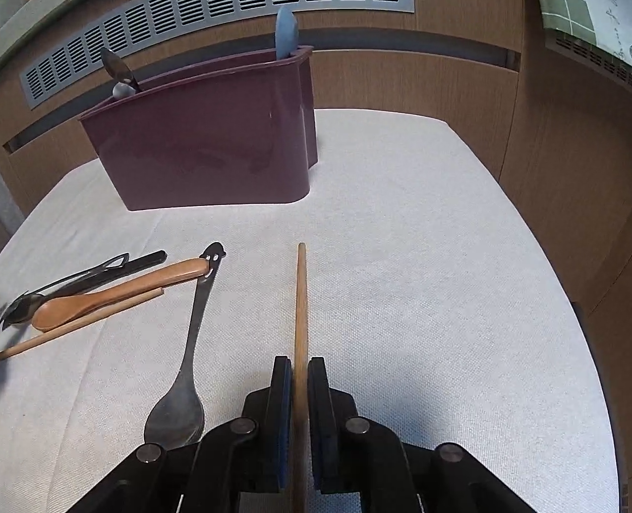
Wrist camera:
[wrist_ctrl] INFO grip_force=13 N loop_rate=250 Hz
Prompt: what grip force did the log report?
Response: 13 N

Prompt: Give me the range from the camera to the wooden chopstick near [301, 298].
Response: 15.8 cm.

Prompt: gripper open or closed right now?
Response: The jaws are nearly closed, with a thin wooden stick between them.

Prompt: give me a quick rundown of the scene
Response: A table with a white cloth has a maroon bin at the back with a few utensils sticking out of it. On the left there's a loose group of utensils, including a wooden spoon, a thin wooden stick, dark utensils and a metal spoon. The black gripper is at the bottom with another thin wooden stick between its jaws, and the right side of the table is clear.

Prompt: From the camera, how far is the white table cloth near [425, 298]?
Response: The depth is 15.2 cm.

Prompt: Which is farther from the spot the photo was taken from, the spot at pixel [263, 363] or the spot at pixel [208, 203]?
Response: The spot at pixel [208, 203], it's more distant.

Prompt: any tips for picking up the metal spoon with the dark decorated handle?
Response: Grip it around the narrow metal neck and lift slowly, since the handle end is right next to the wooden spoon and could knock it.

